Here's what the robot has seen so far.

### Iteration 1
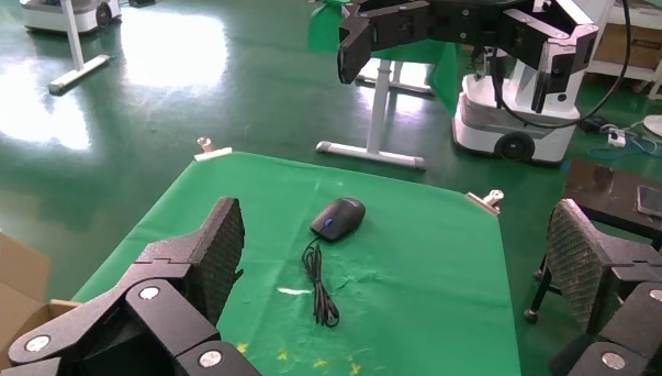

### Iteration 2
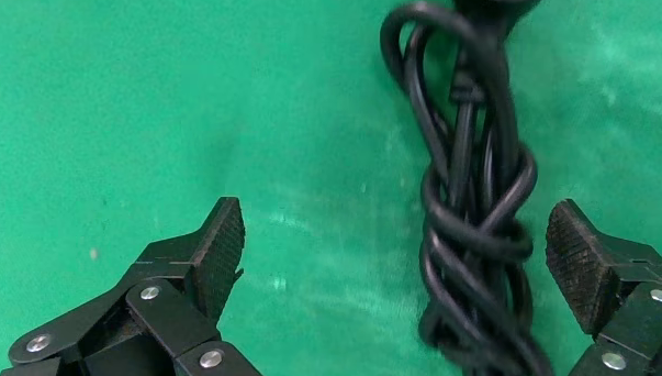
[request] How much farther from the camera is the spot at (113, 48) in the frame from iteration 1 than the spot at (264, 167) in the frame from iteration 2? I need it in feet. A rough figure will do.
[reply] 11 feet
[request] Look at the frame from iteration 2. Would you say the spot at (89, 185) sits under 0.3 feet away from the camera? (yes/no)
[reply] No
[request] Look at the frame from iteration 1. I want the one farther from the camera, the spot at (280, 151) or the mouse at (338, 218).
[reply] The spot at (280, 151)
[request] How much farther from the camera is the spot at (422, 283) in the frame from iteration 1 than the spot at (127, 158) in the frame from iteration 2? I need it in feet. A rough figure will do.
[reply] 2 feet
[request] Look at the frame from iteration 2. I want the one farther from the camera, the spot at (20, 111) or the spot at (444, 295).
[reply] The spot at (20, 111)
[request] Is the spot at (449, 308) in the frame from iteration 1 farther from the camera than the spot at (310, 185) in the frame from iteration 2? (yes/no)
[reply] Yes
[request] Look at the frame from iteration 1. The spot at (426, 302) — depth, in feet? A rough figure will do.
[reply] Around 2 feet
